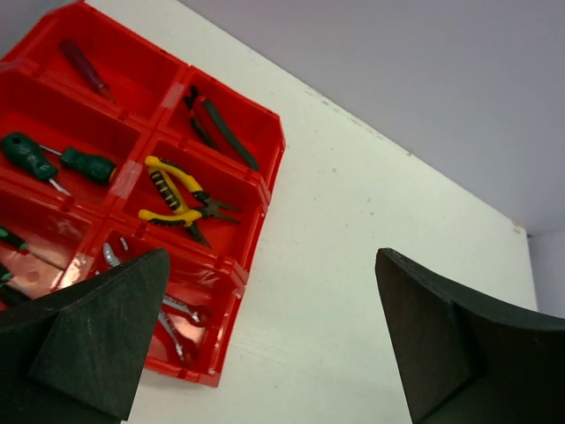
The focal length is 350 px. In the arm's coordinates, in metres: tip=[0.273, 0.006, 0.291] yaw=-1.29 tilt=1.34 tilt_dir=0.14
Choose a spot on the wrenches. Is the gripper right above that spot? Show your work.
Wrenches: at (169, 325)
Where the gripper would land: (147, 325)
Gap right in the image ≈ 0.023 m
Gap up in the image ≈ 0.000 m
Image right, in the arm's axes = (cos(yaw), sin(yaw)) = (cos(-1.29), sin(-1.29)) = (0.277, -0.961)
Image up, in the arm's axes = (-sin(yaw), cos(yaw)) = (0.961, 0.277)
Move = gap right * image right + gap up * image up = 0.023 * (0.277, -0.961) + 0.000 * (0.961, 0.277) = (0.006, -0.022) m
New position = tip + move = (0.273, 0.006) + (0.006, -0.022) = (0.279, -0.016) m
Length of the move = sqrt(0.006^2 + (-0.022)^2) = 0.023 m
Lined up (within 0.02 m)? 0.023 >= 0.02, so no
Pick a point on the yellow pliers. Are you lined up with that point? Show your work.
Yellow pliers: at (172, 199)
Where the gripper would land: (147, 325)
Gap right in the image ≈ 0.000 m
Gap up in the image ≈ 0.136 m
Image right, in the arm's axes = (cos(yaw), sin(yaw)) = (cos(-1.29), sin(-1.29)) = (0.277, -0.961)
Image up, in the arm's axes = (-sin(yaw), cos(yaw)) = (0.961, 0.277)
Move = gap right * image right + gap up * image up = 0.000 * (0.277, -0.961) + 0.136 * (0.961, 0.277) = (0.131, 0.038) m
New position = tip + move = (0.273, 0.006) + (0.131, 0.038) = (0.404, 0.044) m
Length of the move = sqrt(0.131^2 + 0.038^2) = 0.136 m
Lined up (within 0.02 m)? 0.136 >= 0.02, so no
